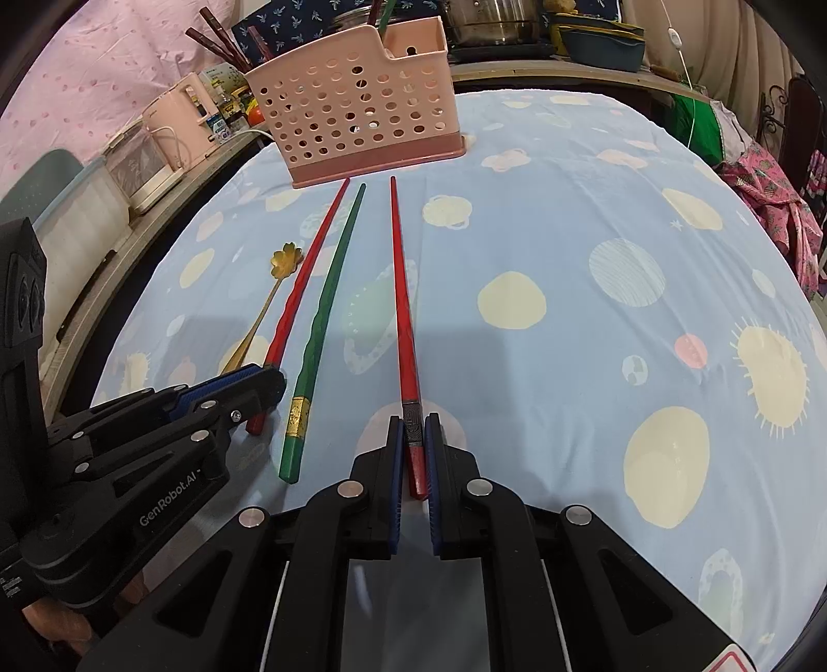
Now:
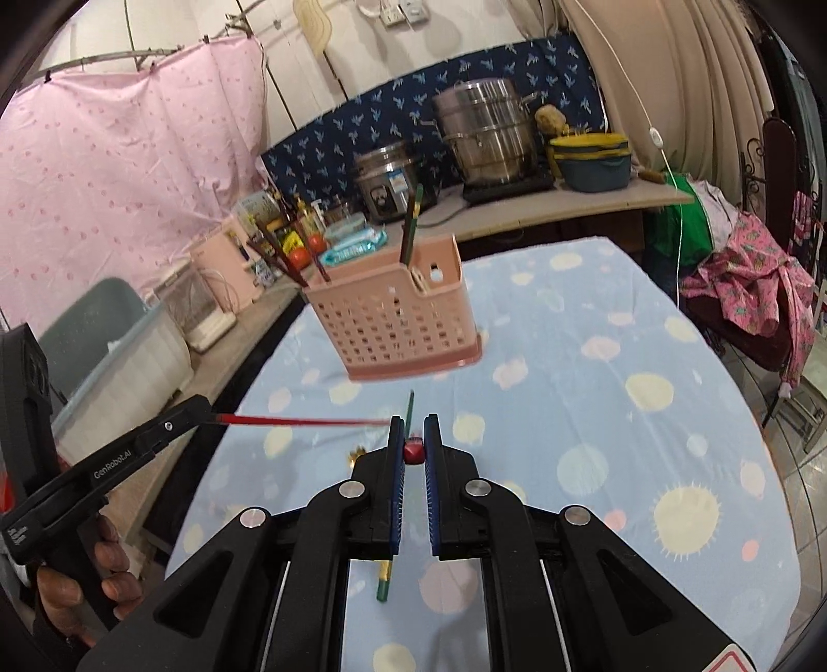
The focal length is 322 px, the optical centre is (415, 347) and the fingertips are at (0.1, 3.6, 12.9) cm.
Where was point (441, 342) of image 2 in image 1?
[413, 125]
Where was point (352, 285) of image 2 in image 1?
[303, 52]
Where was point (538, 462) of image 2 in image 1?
[560, 255]
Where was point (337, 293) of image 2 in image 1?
[284, 67]
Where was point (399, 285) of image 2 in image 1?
[362, 46]
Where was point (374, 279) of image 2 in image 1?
[331, 42]
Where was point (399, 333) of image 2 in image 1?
[358, 112]
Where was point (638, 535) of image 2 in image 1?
[726, 380]
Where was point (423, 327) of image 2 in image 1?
[390, 104]
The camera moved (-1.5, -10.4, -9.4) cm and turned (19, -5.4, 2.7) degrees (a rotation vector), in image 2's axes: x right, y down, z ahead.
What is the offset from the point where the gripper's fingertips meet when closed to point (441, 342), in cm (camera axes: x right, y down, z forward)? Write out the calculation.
Same point in image 1: (413, 125)
Lens distortion: too large to triangulate
Estimated depth: about 37.9 cm
Right of the camera = (x - centre x) * depth / focal length = (441 - 415) * 37.9 / 322 = 3.1 cm
Down from the camera = (y - centre y) * depth / focal length = (342 - 347) * 37.9 / 322 = -0.6 cm
Offset = (right, down, depth) - fingertips = (3.1, -0.6, 37.9) - (0.1, 3.6, 12.9) = (3.0, -4.2, 25.0) cm
Between the fingers? no
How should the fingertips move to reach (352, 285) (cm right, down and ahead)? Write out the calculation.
Same point in image 1: (303, 52)
Lens distortion: too large to triangulate
Estimated depth: about 34.4 cm
Right of the camera: about -6.9 cm
Down from the camera: about -6.9 cm
Offset = (right, down, depth) - fingertips = (-6.9, -6.9, 34.4) - (0.1, 3.6, 12.9) = (-7.0, -10.5, 21.5) cm
Between the fingers? no
